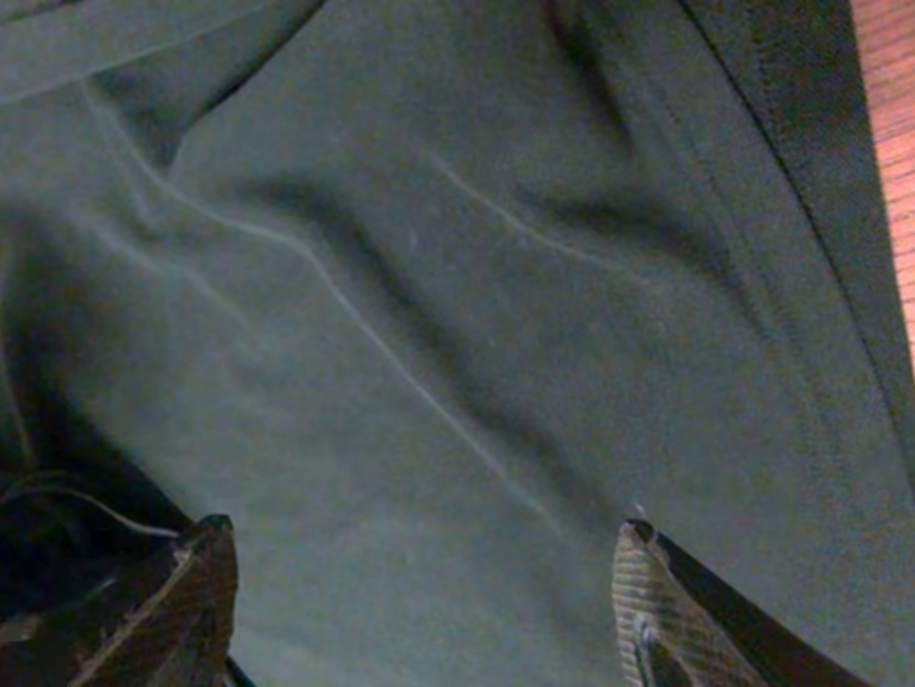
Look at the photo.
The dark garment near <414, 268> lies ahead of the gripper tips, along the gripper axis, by 11.9 cm.
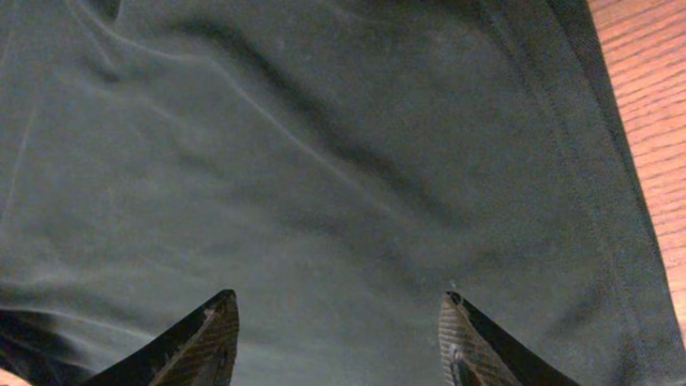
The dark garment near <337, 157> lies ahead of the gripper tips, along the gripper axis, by 10.4 cm.
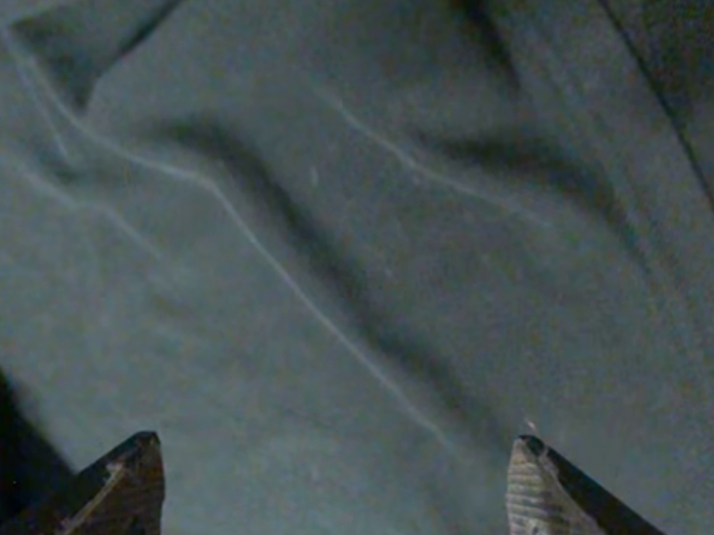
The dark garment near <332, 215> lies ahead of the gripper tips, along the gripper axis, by 10.9 cm.
